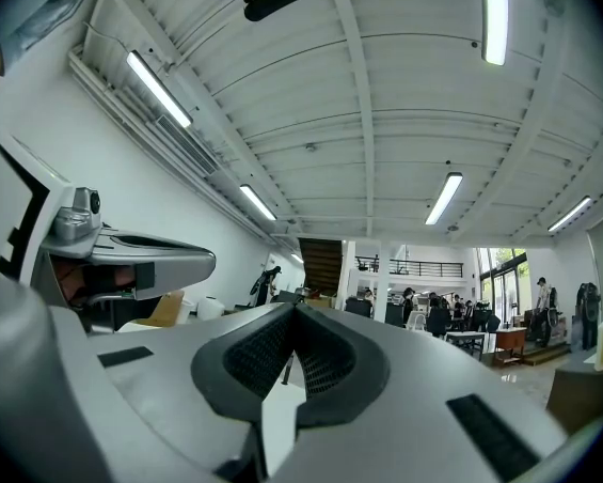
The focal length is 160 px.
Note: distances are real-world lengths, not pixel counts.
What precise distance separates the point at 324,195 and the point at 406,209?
152.0cm

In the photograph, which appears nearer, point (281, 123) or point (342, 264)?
point (281, 123)

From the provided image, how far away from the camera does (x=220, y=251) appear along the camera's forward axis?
12.263 feet

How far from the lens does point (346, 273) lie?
406.4cm

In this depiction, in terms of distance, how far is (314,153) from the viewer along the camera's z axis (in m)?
1.947

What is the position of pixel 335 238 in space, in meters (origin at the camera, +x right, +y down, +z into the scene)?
(0.837, -0.060, 3.908)

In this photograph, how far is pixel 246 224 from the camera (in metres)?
4.082

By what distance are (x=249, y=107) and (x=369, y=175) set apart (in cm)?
172.4

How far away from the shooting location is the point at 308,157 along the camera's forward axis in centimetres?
203.5

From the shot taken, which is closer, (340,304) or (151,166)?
(151,166)

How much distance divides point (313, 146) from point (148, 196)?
2943 millimetres

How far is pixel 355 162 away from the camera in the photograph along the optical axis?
194.3cm

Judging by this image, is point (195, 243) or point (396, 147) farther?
point (195, 243)

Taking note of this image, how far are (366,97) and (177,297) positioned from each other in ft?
11.169

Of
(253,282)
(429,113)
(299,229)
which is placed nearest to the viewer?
(429,113)

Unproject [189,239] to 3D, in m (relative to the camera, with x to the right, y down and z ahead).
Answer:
(-2.361, 0.012, 2.984)

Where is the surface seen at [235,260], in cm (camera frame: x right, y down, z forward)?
(-178.7, 53.0, 418.2)

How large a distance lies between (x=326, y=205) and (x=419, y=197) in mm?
1686

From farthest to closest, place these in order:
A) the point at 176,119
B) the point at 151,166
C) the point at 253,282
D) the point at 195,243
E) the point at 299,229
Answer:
the point at 253,282, the point at 299,229, the point at 195,243, the point at 151,166, the point at 176,119

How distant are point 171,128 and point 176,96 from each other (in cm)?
50.7

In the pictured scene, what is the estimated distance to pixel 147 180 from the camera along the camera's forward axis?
205.1cm

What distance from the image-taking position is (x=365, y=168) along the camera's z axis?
6.523ft

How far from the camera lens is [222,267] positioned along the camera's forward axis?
3.816 m
